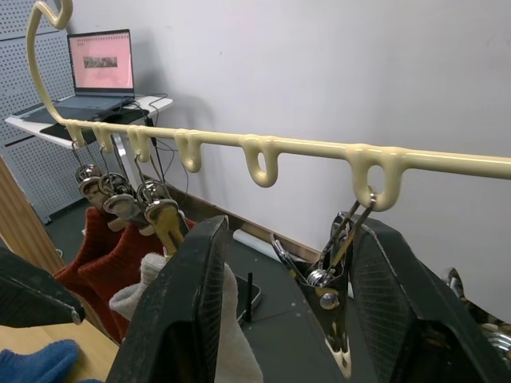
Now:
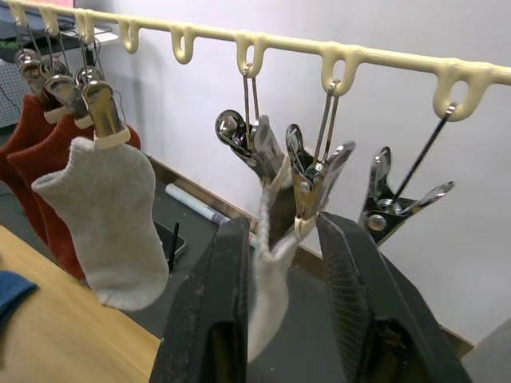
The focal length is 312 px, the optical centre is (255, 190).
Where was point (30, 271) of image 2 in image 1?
hidden
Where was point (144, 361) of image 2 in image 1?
out of view
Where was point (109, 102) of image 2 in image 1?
[175, 218]
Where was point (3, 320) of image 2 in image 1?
out of view
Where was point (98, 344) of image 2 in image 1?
out of view
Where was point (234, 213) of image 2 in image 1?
[305, 252]
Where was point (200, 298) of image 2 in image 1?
on the gripper
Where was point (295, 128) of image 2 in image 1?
moved
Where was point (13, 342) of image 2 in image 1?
out of view
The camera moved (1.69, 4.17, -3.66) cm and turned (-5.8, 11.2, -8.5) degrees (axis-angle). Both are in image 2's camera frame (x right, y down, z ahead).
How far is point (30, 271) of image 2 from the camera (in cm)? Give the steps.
In image 1: hidden, so can't triangulate
Depth: about 33.2 cm
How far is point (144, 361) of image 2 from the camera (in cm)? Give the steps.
In image 1: out of view, so can't triangulate
Depth: about 28.3 cm
